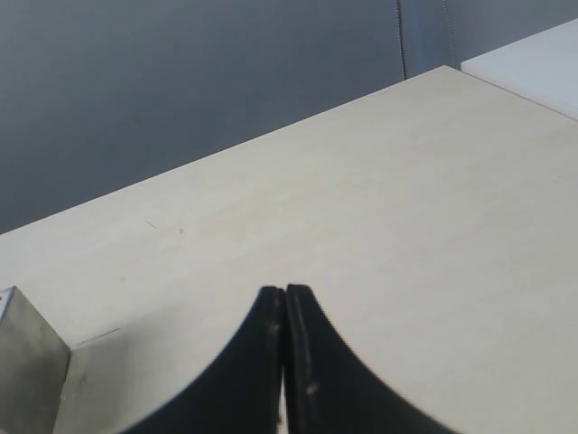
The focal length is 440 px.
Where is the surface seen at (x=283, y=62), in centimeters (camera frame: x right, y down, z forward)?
(-0.9, -26.4, 86.8)

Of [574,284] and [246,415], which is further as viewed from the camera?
[574,284]

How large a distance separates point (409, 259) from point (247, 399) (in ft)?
1.084

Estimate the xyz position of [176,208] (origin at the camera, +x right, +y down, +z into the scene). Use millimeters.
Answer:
(-142, 12, 569)

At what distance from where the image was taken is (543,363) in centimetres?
27.6

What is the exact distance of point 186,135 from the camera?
913 mm

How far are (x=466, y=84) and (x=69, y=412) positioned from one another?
59.1 cm

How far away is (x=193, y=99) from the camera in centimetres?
87.7

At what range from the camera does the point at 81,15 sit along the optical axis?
2.527 ft

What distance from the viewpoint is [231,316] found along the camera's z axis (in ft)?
1.266

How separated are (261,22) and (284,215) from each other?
1.585ft

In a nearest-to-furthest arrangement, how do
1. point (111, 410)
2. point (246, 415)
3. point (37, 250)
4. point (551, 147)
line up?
point (246, 415)
point (111, 410)
point (551, 147)
point (37, 250)

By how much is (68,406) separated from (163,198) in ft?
0.966

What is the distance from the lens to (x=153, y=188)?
63.7 centimetres

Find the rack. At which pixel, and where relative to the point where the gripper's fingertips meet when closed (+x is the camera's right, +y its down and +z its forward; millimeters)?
[26,362], offset (-198, 92, 221)

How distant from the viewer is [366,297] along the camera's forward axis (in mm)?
359

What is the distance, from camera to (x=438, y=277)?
1.161 ft

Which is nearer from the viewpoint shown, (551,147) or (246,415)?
(246,415)
